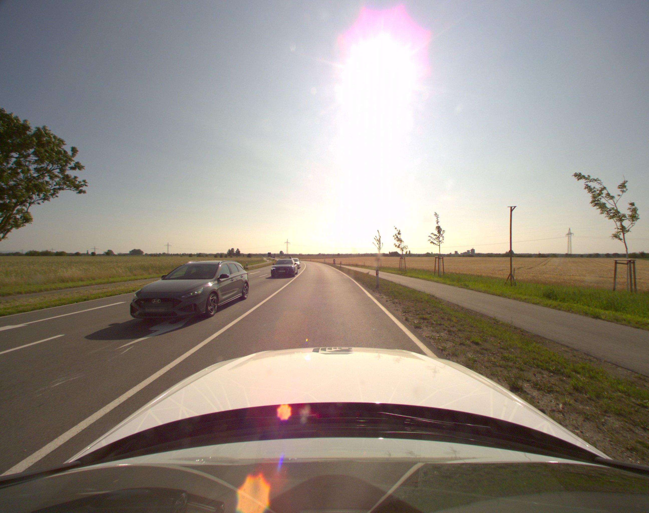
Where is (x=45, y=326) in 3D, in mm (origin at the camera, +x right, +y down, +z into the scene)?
(-6761, 1684, 5792)

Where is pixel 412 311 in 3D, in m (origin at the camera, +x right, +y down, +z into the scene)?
(2.26, 1.53, 6.61)

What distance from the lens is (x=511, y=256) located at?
1363 cm

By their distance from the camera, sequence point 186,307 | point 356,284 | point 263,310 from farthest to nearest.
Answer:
1. point 356,284
2. point 263,310
3. point 186,307

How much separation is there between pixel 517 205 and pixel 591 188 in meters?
2.97

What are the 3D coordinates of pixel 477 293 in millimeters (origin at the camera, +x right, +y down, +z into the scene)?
(6859, 1742, 11218)

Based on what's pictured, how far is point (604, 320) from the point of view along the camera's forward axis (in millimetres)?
6477

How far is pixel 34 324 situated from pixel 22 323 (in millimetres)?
436

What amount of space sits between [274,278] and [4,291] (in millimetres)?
13932

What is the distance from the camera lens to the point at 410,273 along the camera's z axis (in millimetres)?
25517

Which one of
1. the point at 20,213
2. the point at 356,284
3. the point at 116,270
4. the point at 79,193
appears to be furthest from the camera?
the point at 116,270

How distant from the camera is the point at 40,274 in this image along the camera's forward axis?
17.0 m

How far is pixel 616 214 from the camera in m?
11.6

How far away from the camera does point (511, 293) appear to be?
1073cm

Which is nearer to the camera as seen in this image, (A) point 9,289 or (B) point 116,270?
(A) point 9,289

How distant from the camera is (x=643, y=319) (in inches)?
247

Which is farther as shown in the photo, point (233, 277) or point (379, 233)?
point (379, 233)

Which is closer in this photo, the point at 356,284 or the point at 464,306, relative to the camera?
the point at 464,306

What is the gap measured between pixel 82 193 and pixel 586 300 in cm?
2795

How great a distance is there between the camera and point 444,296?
9.98 metres

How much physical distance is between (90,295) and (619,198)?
81.8ft

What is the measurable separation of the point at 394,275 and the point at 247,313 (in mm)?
17791

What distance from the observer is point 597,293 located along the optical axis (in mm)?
9974
